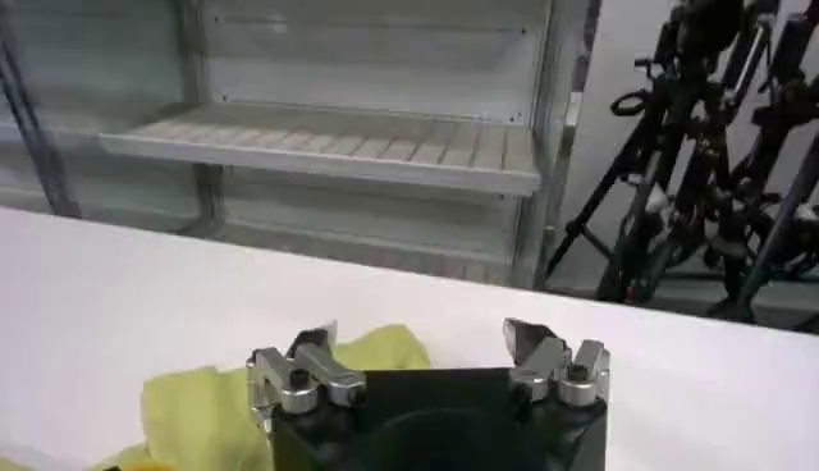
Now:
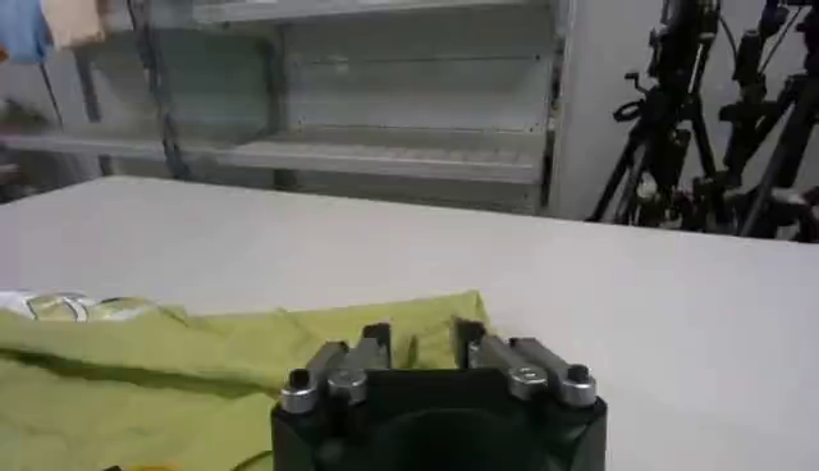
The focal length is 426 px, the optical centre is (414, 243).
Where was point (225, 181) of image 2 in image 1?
[123, 171]
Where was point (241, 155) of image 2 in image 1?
[139, 142]
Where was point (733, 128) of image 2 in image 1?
[761, 132]
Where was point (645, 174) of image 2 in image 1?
[655, 185]
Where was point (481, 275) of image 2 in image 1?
out of view
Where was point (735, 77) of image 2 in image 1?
[773, 72]
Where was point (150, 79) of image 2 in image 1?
out of view
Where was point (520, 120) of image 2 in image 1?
[499, 107]
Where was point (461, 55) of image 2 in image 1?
[431, 22]
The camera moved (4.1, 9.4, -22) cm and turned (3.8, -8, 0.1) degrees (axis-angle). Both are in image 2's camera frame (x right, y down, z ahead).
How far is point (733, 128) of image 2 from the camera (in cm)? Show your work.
In image 1: (761, 132)
Lens distortion: small
Corrected for the turn = (761, 132) rotated by (-3.8, 8, -0.1) degrees = (866, 148)
Disparity in x = 866 - 733 = 133 px
Pixels from centre = 866 - 414 = 452 px
Depth = (focal length · move right - pixels from centre · move ahead) / disparity = (426 · 4.1 - 452 · (-22)) / 133 = (1746.6 - (-9944)) / 133 = 11690.6 / 133 = 87.9 cm
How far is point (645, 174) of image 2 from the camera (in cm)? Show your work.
In image 1: (655, 185)
Lens distortion: small
Corrected for the turn = (655, 185) rotated by (-3.8, 8, -0.1) degrees = (739, 209)
Disparity in x = 739 - 645 = 94 px
Pixels from centre = 739 - 414 = 325 px
Depth = (focal length · move right - pixels from centre · move ahead) / disparity = (426 · 4.1 - 325 · (-22)) / 94 = (1746.6 - (-7150)) / 94 = 8896.6 / 94 = 94.6 cm
